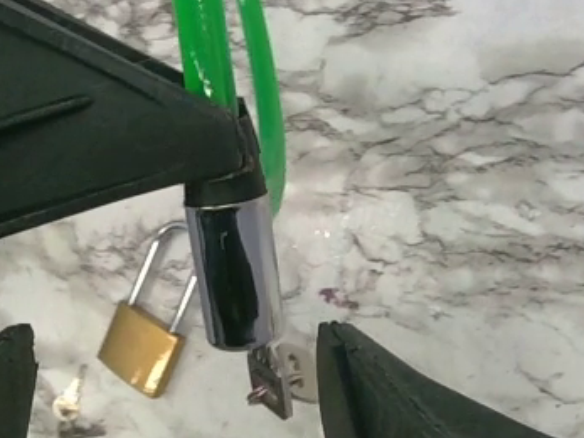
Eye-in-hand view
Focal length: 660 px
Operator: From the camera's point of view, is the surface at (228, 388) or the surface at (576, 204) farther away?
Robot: the surface at (228, 388)
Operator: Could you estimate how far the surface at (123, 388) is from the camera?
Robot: 44.7 centimeters
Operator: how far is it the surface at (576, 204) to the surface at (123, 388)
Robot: 30.3 centimeters
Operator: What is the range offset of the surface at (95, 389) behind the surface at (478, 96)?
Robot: 9.0 centimeters
